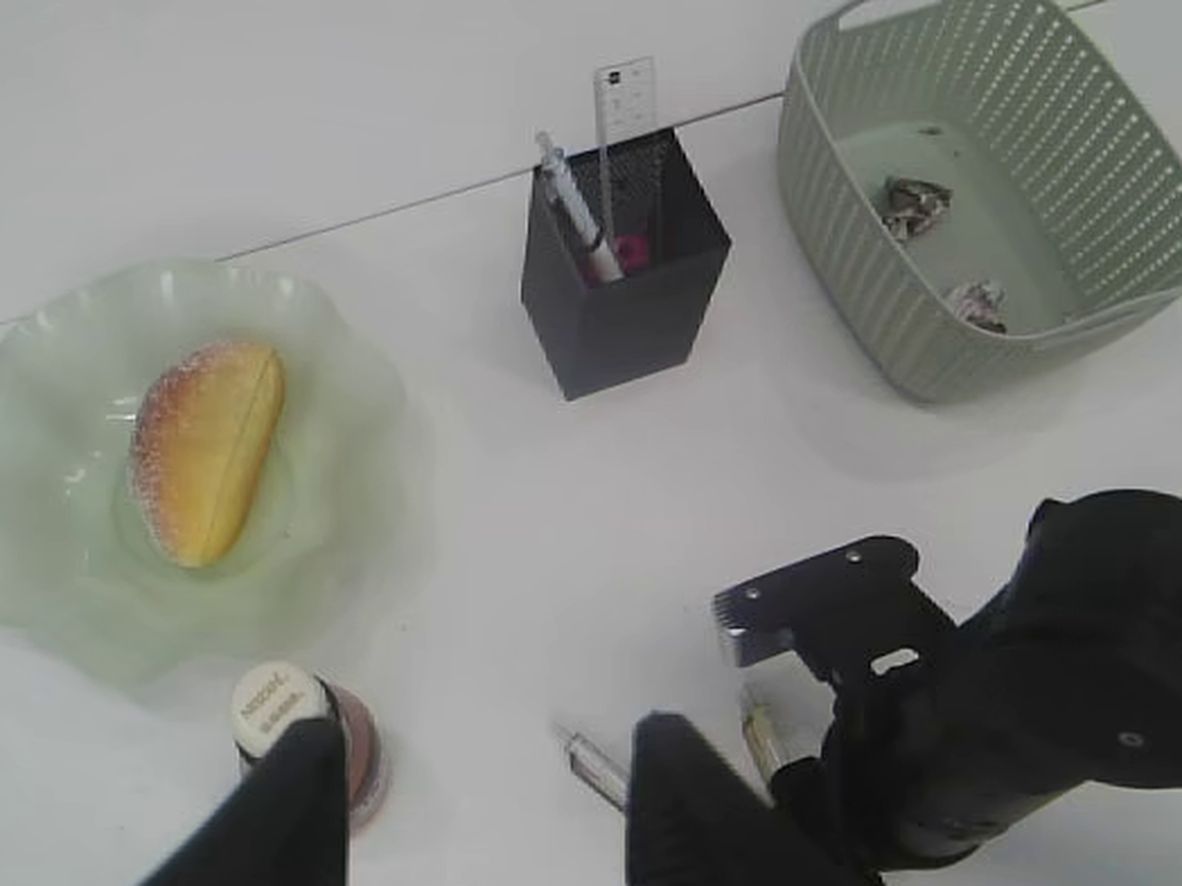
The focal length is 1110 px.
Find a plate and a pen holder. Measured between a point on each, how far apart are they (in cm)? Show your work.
Plate: pixel (64, 564), depth ≈ 53.7 cm
Pen holder: pixel (605, 332), depth ≈ 53.6 cm
Offset in the image plane ≈ 28.4 cm
Depth offset = 53.7 − 53.6 = 0.1 cm
Distance = √(offset in the image plane² + depth offset²) = √(28.4² + 0.1²) = 28.4 cm
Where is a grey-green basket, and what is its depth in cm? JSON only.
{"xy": [991, 100], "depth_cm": 63.8}
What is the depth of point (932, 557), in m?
0.562
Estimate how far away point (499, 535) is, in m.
0.567
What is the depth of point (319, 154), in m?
0.661
